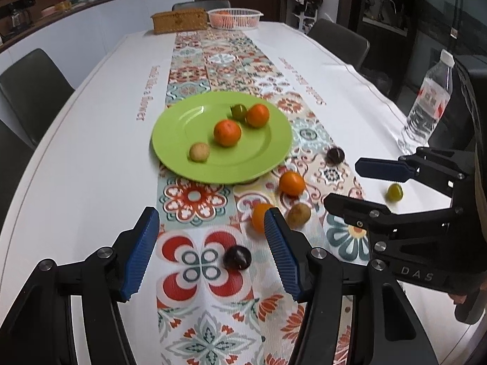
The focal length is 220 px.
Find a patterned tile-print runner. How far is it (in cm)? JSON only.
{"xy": [214, 65], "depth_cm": 55.9}
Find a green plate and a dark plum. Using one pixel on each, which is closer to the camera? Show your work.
Green plate: pixel (179, 125), depth ≈ 36.1 cm
Dark plum: pixel (237, 257), depth ≈ 19.6 cm
Comparison: 19.6 < 36.1
Closer to the camera: dark plum
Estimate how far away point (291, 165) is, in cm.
30.0
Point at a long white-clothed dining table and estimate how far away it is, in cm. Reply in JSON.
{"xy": [80, 170], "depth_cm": 31.4}
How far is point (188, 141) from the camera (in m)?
0.34
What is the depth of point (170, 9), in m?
1.55
